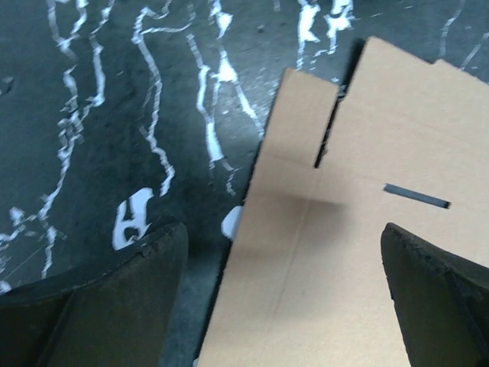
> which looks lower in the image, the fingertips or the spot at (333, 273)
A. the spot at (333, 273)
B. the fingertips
A. the spot at (333, 273)
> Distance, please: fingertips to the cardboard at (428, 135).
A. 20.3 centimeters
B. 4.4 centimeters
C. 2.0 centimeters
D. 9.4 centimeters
D. 9.4 centimeters
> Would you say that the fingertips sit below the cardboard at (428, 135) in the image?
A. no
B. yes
B. yes
